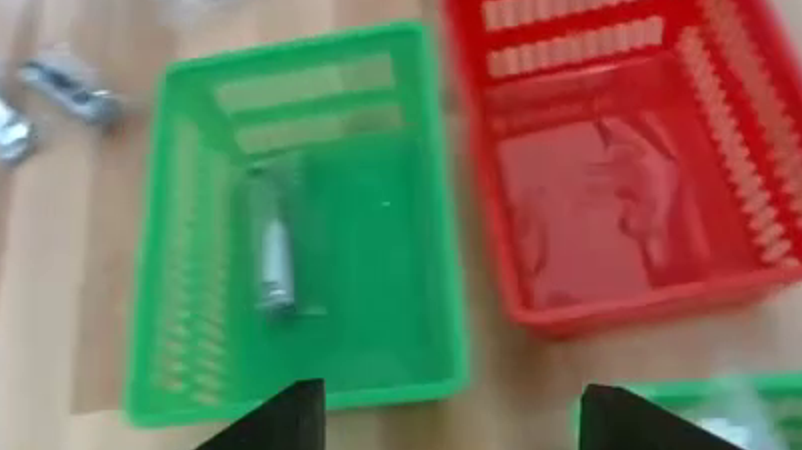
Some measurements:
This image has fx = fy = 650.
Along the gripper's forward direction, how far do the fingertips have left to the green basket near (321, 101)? Approx. 19.9 cm.
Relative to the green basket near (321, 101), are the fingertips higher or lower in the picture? Lower.
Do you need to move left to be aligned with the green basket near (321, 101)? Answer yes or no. Yes.
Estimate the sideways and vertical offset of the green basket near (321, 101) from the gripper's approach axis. Left: 4.1 cm, up: 3.5 cm.
